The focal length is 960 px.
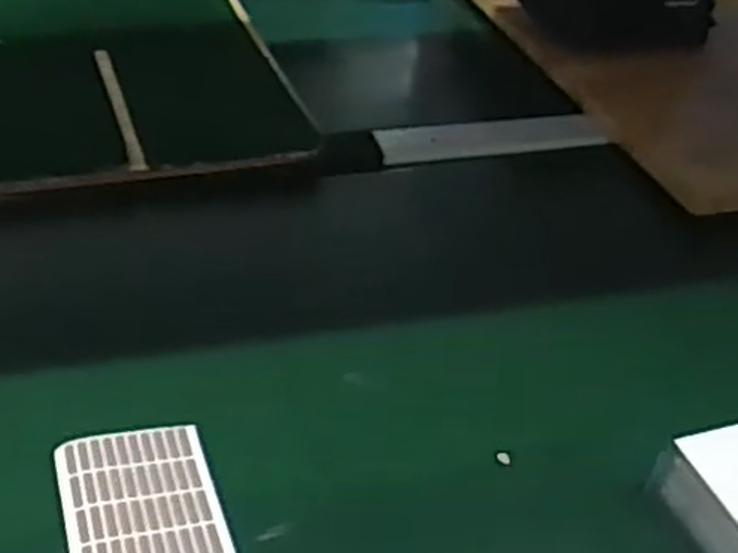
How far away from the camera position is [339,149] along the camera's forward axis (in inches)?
30.72

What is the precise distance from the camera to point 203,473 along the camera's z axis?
51.3 cm

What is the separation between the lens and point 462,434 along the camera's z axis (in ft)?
1.89

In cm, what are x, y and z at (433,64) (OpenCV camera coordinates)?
(8.4, -31.7, 143.8)

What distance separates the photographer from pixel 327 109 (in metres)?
1.46

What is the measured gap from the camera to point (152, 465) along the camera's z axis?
51.1 cm

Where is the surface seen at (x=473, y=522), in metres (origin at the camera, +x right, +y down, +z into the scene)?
(0.051, 0.132, 0.542)

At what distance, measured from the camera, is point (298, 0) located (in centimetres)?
103.0

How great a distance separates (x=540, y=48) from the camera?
3.099 feet

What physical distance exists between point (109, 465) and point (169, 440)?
36 millimetres

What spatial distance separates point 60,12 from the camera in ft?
2.85

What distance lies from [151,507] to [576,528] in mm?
222

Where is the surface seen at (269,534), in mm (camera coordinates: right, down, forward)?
(-55, 130, 493)

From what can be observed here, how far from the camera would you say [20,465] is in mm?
507

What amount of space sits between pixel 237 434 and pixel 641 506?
218 millimetres
